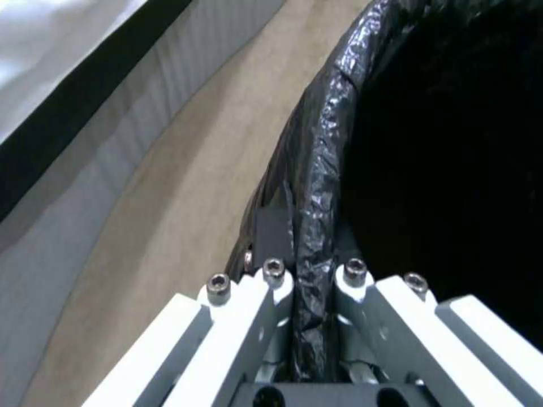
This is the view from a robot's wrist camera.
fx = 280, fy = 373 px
Please tell me the depth of the spot at pixel <182, 122> as seen from the camera. 67.5 centimeters
Quick one: the spot at pixel <194, 209> nearer the lens than the spot at pixel <90, 332>? (yes/no) No
what is distance of the spot at pixel <91, 306> to the camera 46.2 centimeters
In this picture, how far from the camera is the spot at pixel <232, 320>? 7.6 centimeters
Distance of the spot at pixel <155, 93> from the lens? 59.3 centimeters
Let me know the depth of the spot at pixel <125, 277>. 48.7 centimeters
What's the straight distance from the spot at pixel <90, 332> over to the spot at pixel <91, 306>? 3.5 centimeters
Measure the straight-line distance from the spot at pixel <125, 277> to the spot at pixel <232, 320>. 48.8 centimeters
